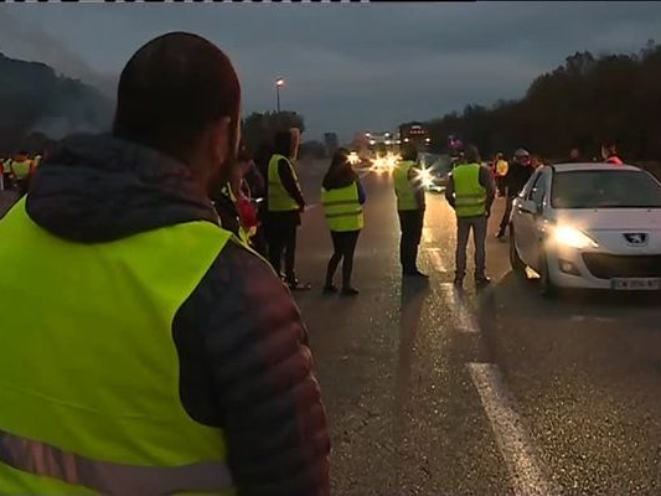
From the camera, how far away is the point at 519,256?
517 inches

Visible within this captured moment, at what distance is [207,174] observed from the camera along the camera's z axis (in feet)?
5.84

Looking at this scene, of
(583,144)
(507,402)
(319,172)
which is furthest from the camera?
(583,144)

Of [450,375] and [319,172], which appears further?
[319,172]

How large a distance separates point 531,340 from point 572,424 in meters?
2.69

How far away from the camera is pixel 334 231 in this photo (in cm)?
1151

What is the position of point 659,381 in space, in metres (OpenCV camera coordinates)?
(2.41, 0.98, 7.12)

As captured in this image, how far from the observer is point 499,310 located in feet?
34.0

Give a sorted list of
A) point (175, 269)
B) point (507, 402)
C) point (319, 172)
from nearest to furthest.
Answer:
1. point (175, 269)
2. point (507, 402)
3. point (319, 172)

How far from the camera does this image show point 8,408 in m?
1.74

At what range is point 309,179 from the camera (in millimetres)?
58462

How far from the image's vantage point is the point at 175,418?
157 cm

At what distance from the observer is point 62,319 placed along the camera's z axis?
1.62 meters

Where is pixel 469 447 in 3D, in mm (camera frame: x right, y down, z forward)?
(800, 1147, 5602)

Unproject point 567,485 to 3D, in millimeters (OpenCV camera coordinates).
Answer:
(1208, 1212, 4952)

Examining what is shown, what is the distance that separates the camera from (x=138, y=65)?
1.70 meters

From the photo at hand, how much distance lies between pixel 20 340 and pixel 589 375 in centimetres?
624

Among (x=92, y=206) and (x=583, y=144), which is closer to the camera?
(x=92, y=206)

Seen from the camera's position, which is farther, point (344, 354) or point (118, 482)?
point (344, 354)

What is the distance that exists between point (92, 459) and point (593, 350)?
712 cm

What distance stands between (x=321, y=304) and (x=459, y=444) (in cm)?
539

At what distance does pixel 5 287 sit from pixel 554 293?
9863mm

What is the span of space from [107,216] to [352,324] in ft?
26.7
